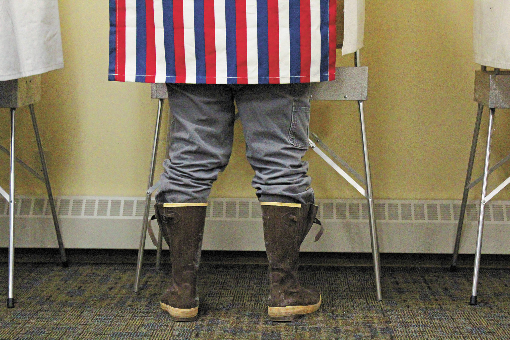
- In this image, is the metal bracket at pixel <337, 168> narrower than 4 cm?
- yes
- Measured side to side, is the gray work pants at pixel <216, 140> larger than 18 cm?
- yes
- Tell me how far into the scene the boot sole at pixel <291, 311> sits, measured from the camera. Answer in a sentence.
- The camera is separated from the boot sole at pixel <291, 311> by 261.4 cm.
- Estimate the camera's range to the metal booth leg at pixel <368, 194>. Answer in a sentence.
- Looking through the camera, the metal booth leg at pixel <368, 194> is about 280.7 cm away.
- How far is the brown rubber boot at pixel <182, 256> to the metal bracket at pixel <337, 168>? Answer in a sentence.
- The distance from the brown rubber boot at pixel <182, 256> to the metal bracket at pixel <337, 168> is 65.8 cm.
